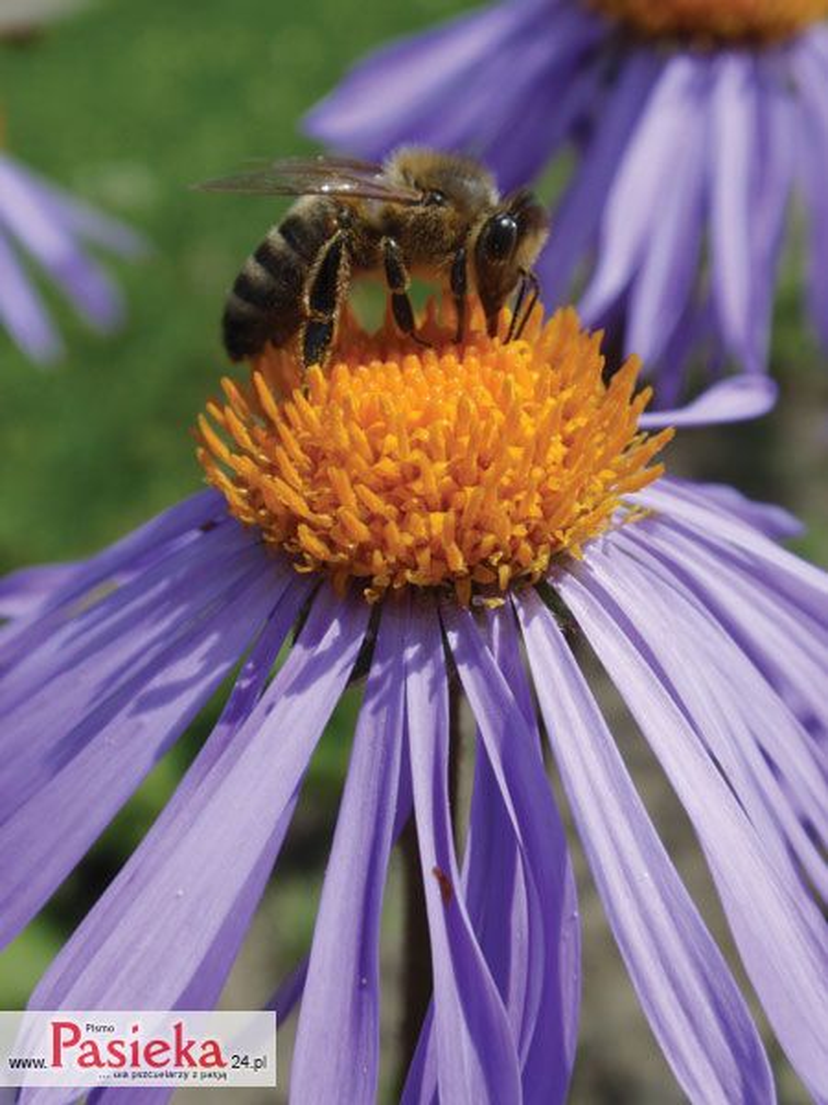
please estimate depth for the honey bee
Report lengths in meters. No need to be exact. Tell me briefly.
Somewhere near 0.11 m.
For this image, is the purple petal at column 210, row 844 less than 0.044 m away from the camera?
nope
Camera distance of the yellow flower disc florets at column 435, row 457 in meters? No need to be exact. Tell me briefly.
0.10 m from the camera.
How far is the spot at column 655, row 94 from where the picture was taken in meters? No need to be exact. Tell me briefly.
About 0.14 m.
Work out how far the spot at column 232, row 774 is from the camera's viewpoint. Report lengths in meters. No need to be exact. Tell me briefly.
I'd estimate 0.09 m.
